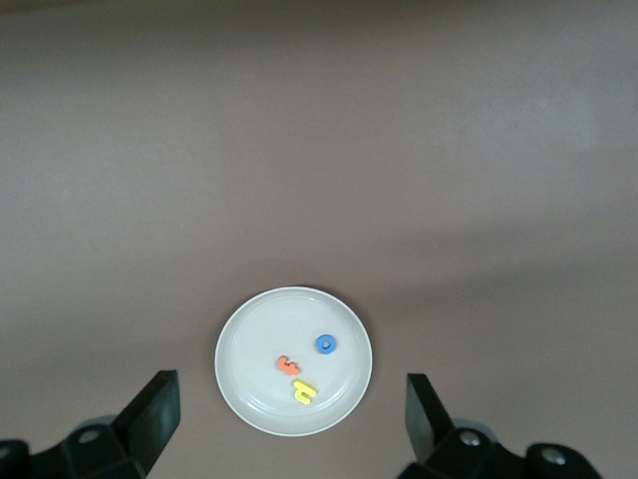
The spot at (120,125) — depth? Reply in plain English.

I'd estimate 46.6 cm.

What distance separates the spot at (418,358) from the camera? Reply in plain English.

About 51.7 cm.

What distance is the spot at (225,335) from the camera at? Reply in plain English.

It's roughly 48.2 cm from the lens.

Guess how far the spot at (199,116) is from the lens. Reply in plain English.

About 46.8 cm from the camera.

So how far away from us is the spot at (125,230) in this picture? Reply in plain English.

The camera is 48.1 cm from the spot at (125,230).

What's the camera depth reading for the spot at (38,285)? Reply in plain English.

It's 48.5 cm away.

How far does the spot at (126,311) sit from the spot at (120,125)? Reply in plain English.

It comes to 23.4 cm.

